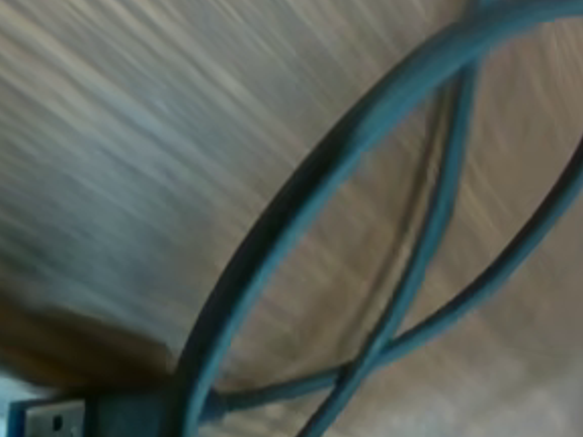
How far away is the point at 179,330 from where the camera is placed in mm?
122

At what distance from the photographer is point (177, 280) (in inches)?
4.58

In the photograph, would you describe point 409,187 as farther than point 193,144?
Yes

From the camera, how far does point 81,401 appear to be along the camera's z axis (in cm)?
10.9

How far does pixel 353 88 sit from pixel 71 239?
2.35 inches

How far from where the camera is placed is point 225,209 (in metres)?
0.117

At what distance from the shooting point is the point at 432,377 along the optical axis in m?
0.195

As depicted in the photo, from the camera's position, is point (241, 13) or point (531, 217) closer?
point (241, 13)

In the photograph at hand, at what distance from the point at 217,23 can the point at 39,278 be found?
0.157 feet

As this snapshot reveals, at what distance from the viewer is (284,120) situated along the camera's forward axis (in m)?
0.119

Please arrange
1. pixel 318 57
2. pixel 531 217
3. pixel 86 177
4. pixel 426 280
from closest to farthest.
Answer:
1. pixel 86 177
2. pixel 318 57
3. pixel 426 280
4. pixel 531 217

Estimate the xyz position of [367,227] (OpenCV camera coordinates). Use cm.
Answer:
(1.5, 0.2, 14.7)

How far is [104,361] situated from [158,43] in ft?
0.181

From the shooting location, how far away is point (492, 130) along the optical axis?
0.536ft

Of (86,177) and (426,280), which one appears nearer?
(86,177)

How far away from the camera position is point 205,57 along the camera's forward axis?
0.337ft

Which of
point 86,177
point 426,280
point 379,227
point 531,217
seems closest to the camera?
point 86,177

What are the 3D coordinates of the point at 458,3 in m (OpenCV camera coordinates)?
(0.031, -0.041, 0.138)

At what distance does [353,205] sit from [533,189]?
0.068 metres

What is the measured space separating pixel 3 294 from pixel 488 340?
154mm

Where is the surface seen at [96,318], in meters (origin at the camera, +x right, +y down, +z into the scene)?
(-0.033, 0.017, 0.107)

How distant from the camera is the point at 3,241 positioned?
0.091m
